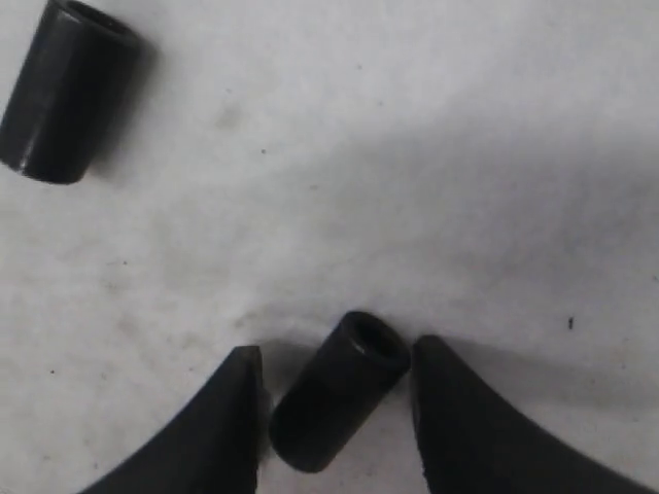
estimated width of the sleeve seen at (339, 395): 0.018m
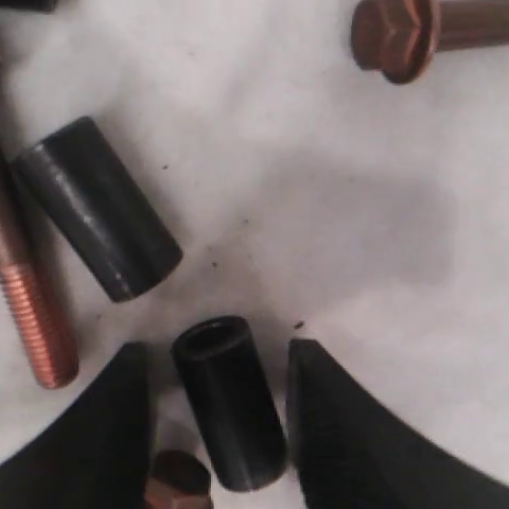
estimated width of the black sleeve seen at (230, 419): 0.018m
